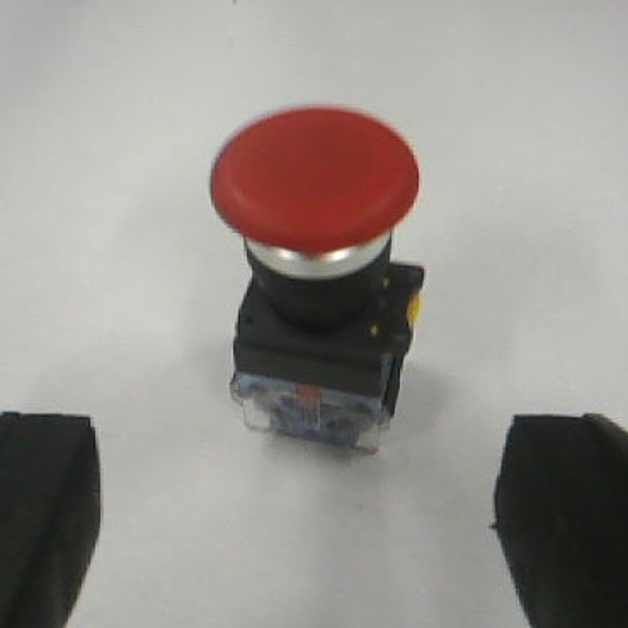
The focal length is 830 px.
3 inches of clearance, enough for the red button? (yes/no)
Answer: yes
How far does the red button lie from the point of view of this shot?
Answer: 5.0 inches
